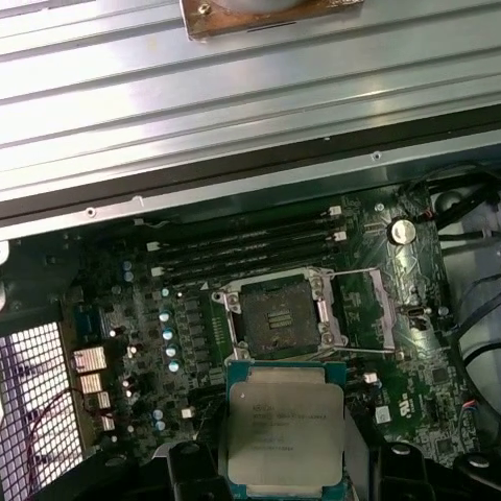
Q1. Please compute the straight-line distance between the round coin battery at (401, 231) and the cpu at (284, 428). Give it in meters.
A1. Around 0.232 m, point to point.

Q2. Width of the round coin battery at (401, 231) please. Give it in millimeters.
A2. 24 mm, roughly.

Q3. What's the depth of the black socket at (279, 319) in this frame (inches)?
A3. Its depth is about 13.5 in.

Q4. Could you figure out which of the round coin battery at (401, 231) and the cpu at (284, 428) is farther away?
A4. The round coin battery sits farther back.

